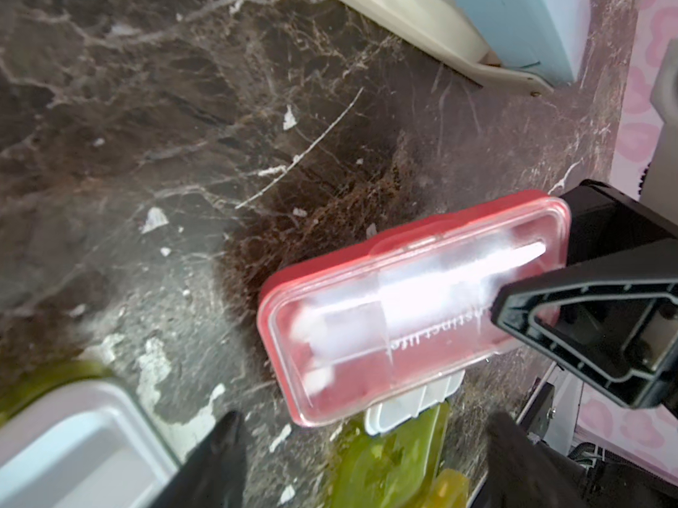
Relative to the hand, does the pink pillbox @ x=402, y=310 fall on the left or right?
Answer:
right
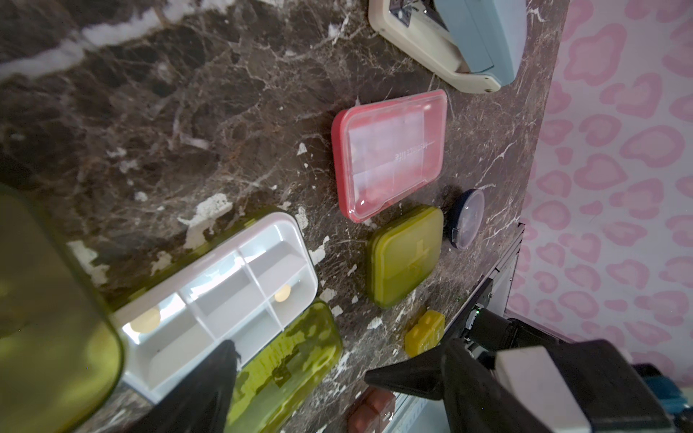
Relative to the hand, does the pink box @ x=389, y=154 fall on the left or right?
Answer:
right
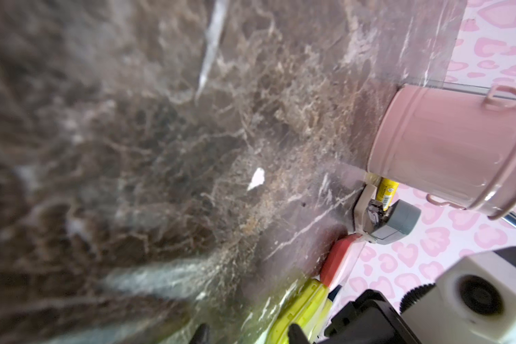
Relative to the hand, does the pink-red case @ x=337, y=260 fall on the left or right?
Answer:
right
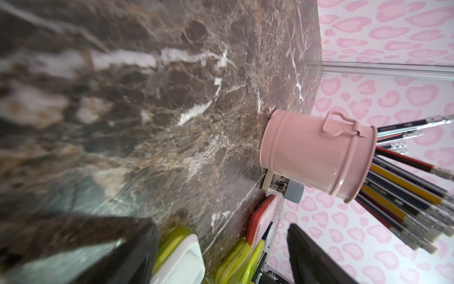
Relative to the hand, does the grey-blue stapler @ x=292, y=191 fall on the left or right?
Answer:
right
